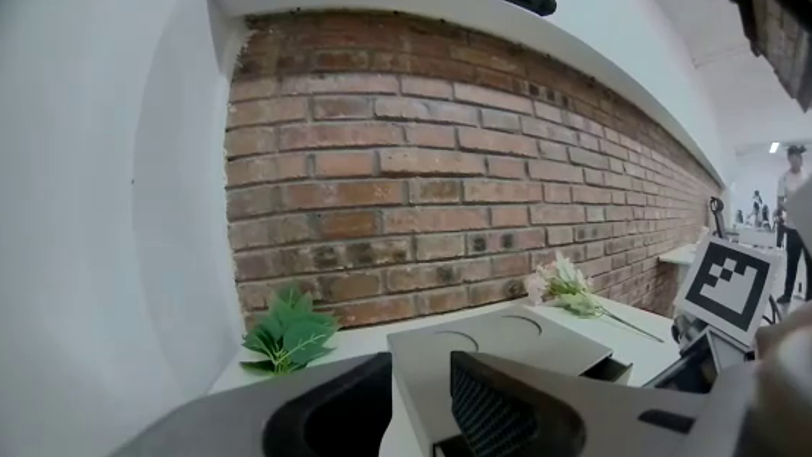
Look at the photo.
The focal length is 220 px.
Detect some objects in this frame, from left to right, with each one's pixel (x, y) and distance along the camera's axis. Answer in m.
- green leafy plant: [291, 334], 0.275 m
- white flower bouquet: [560, 282], 0.432 m

